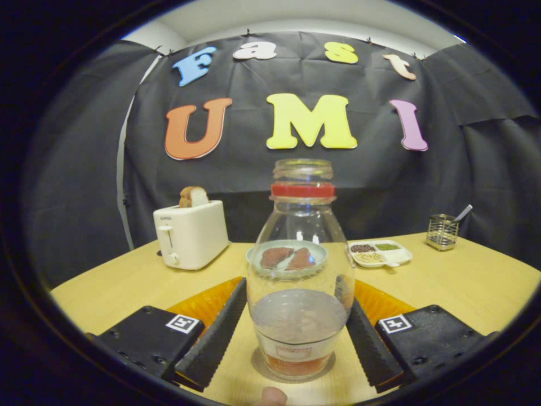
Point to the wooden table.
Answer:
(466, 287)

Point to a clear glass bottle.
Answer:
(300,271)

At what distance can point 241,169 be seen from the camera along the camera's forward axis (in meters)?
0.644

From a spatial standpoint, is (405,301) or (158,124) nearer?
(405,301)

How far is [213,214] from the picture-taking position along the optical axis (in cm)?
47.5

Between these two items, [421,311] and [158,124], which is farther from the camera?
[158,124]

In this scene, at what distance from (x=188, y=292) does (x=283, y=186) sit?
12.81 inches

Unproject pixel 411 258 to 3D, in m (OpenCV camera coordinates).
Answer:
(0.331, 0.151, 0.327)

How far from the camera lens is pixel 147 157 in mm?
672

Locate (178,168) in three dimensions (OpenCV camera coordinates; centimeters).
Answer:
(-37.2, -16.0, 66.6)

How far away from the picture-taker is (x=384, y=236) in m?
0.623

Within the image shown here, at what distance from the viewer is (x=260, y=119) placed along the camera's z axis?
64.5cm

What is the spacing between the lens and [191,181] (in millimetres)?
659

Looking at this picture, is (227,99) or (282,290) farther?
(227,99)

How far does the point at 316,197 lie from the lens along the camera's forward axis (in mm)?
89

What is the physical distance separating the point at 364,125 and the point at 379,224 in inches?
18.18

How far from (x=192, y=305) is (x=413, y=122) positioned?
0.996m

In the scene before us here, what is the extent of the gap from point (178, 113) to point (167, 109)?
9.7 cm

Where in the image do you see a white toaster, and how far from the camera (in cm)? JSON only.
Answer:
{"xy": [189, 233], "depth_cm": 36.9}

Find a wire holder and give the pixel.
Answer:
(443, 232)

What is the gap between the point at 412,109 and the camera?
579 millimetres

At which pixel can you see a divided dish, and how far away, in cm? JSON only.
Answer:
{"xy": [380, 254], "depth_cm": 38.3}
